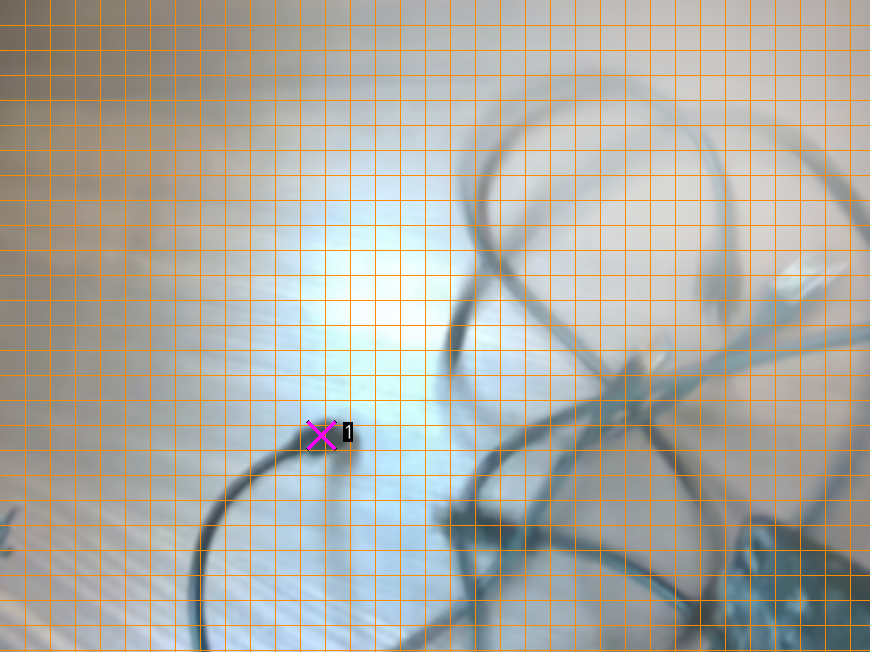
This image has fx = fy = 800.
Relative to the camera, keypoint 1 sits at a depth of 37.4 cm.
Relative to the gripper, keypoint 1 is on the left.
